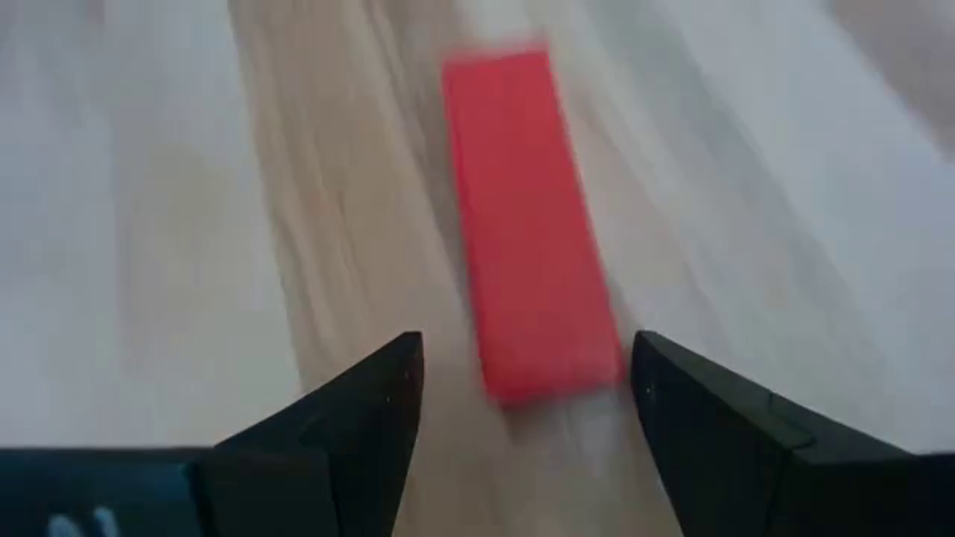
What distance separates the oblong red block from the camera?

11.7 centimeters

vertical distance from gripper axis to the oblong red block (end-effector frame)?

up by 2.5 centimeters

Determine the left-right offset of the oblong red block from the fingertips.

right by 0.2 centimeters

